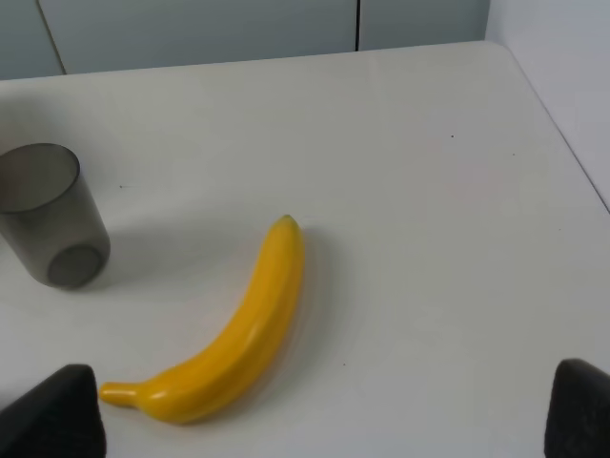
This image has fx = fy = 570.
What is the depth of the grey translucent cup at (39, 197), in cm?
42.8
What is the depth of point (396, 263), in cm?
46.5
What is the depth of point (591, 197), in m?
0.508
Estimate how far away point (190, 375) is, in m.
0.371
